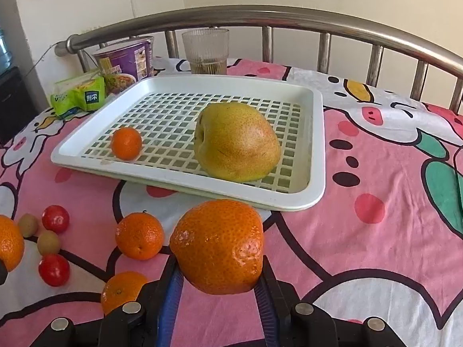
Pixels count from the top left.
How far should the jaws open to grab the small orange near <140, 232>? A rough figure will do. Reply in plain English.
Edge to edge, the small orange near <140, 232> spans 0.04 m.
Give me the depth of the white slotted tray. A rough figure will do. Reply in plain English.
The distance between the lens and the white slotted tray is 0.37 m.
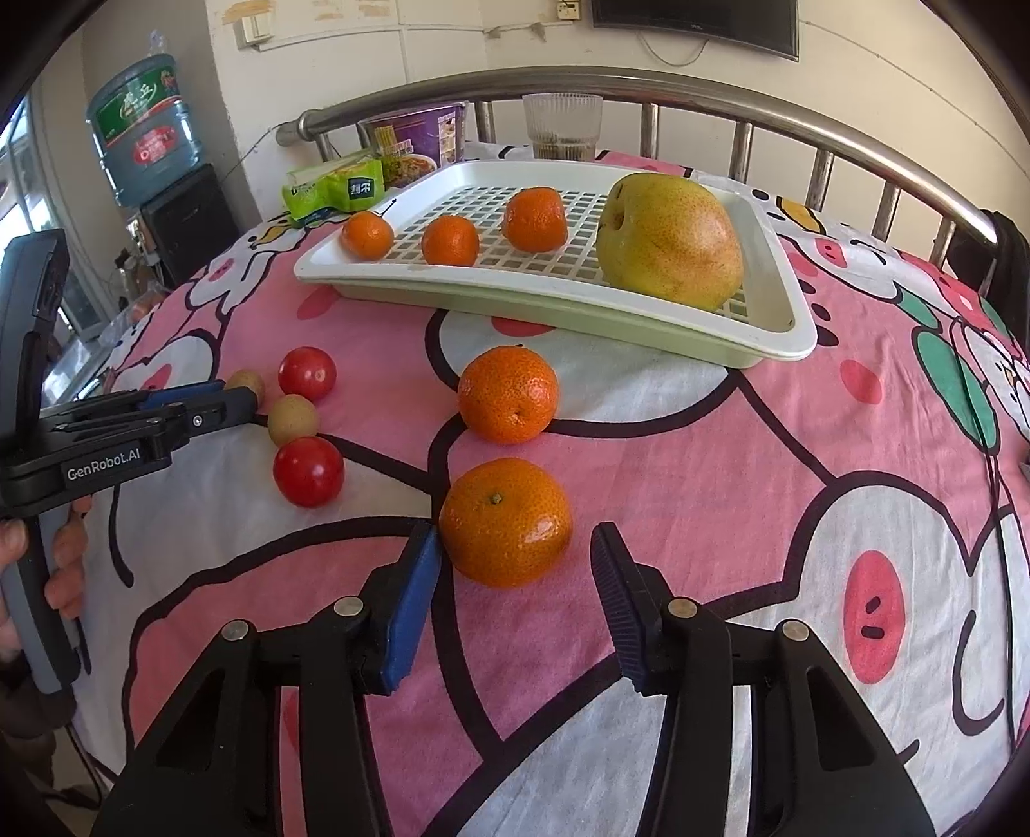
How far should the jaws open to grab the large orange near <506, 518>? A rough figure will do. Reply in plain English.
Edge to edge, the large orange near <506, 518> spans 0.04 m.
Give me the depth of the white slotted tray. A rough figure will do. Reply in plain English.
The distance between the lens and the white slotted tray is 0.17 m.
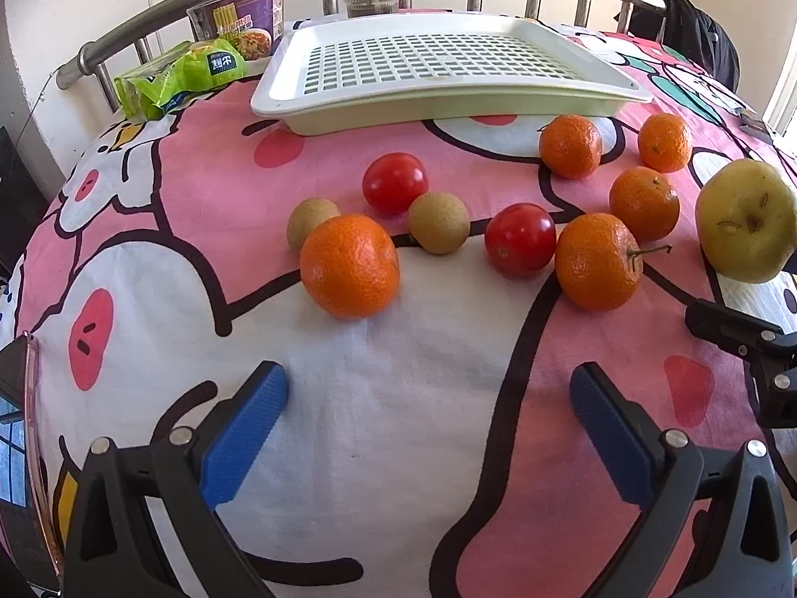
How far should the jaws open to grab the tangerine near <349, 266>? A rough figure will do. Reply in plain English.
Edge to edge, the tangerine near <349, 266> spans 0.03 m.
Give me the depth of the green snack bag near <181, 63>. A rough figure will do. Reply in plain English.
The distance between the lens and the green snack bag near <181, 63> is 0.22 m.
